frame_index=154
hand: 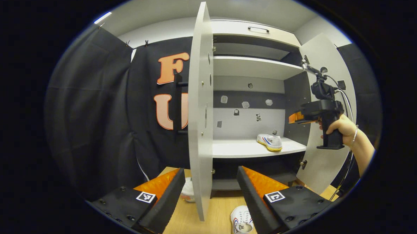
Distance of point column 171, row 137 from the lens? about 83 centimeters
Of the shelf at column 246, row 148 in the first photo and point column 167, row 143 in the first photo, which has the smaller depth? the shelf at column 246, row 148 in the first photo
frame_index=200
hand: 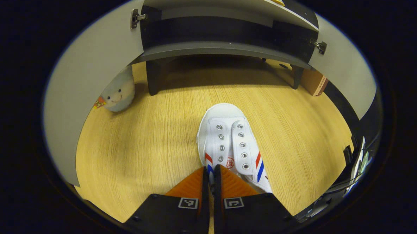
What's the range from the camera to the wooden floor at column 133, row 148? about 17 centimeters
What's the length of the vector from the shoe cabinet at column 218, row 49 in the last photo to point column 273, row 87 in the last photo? about 22 centimeters
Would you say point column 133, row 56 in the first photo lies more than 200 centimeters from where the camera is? nope
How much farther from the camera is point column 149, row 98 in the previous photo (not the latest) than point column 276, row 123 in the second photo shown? 58 centimeters
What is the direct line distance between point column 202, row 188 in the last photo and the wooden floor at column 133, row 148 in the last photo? about 16 centimeters
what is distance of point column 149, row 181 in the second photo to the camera about 14 centimeters
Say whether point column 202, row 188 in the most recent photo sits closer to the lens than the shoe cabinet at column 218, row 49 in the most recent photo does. yep
